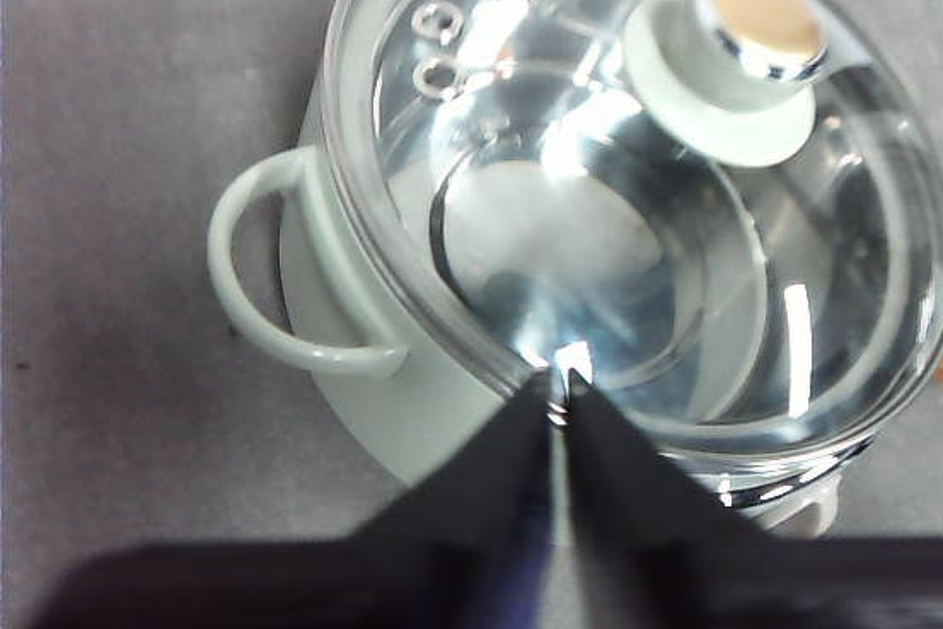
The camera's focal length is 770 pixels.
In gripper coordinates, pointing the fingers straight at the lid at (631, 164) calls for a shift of 0.038 m to the right and 0.034 m down.
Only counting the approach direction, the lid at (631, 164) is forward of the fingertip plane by 0.272 m.
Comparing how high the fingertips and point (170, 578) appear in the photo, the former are higher.
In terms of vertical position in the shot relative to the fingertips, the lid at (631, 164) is further up.
